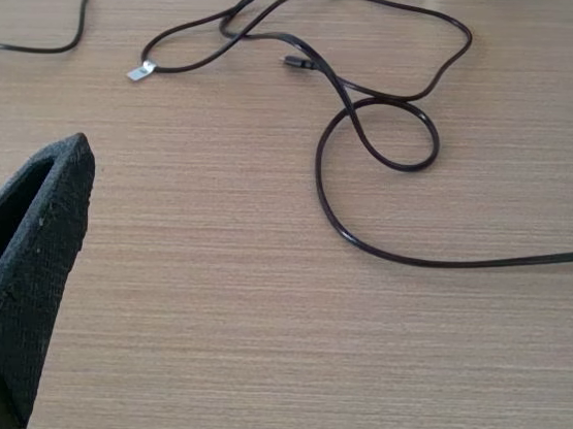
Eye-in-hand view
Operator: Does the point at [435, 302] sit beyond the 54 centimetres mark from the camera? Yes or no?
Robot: No.
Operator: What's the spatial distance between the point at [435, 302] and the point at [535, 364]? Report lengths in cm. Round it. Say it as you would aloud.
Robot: Five centimetres.
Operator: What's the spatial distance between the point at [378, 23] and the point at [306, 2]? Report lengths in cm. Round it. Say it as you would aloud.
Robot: Six centimetres.
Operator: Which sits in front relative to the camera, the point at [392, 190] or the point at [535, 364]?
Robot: The point at [535, 364].
